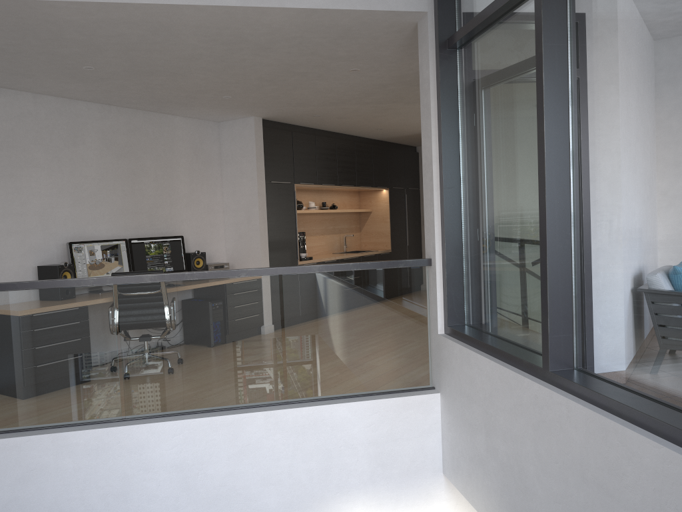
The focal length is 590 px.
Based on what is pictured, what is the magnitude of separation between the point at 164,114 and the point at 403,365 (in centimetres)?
445

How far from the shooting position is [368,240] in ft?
34.0

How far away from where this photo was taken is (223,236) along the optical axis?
301 inches

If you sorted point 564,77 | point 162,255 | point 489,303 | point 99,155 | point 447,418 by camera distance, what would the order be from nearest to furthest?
point 564,77, point 489,303, point 447,418, point 99,155, point 162,255

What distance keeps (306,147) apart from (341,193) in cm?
191

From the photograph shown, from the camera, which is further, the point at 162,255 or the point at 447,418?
the point at 162,255

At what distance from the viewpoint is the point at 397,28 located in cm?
412

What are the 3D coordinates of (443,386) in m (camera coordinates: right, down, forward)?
(0.67, 0.86, 3.90)

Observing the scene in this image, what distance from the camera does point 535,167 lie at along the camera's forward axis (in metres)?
2.95

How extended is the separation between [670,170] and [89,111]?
220 inches

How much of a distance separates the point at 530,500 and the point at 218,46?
360cm

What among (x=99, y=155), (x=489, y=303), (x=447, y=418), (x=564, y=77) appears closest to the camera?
(x=564, y=77)

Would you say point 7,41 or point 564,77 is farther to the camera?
point 7,41

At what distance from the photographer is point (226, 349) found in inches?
148

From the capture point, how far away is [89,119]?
6.05 metres

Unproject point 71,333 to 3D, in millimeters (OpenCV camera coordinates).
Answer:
(-1630, 465, 3573)

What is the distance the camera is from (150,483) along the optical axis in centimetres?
361

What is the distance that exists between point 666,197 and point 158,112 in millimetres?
5846

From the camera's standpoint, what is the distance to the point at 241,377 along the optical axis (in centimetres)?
379

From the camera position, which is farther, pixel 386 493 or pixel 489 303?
pixel 386 493

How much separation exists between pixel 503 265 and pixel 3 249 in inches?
175

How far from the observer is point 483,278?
359 cm

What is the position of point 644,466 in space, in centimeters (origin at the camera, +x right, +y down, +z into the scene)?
(104, 72, 203)
